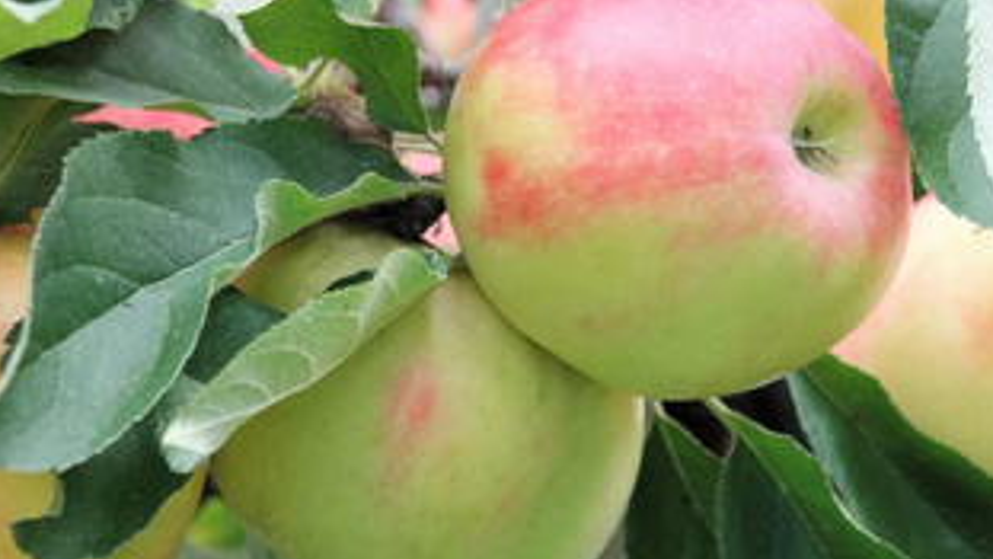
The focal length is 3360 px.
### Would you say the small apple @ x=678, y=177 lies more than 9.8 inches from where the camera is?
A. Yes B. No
A

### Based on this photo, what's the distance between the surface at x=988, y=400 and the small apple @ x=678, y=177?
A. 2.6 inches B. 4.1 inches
B

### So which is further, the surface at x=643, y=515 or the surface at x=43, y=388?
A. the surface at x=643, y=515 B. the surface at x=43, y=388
A

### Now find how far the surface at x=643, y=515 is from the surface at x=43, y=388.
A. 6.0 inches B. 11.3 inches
A

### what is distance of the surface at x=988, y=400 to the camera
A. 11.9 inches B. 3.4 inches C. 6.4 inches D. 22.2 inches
D

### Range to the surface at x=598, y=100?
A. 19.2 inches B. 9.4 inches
A

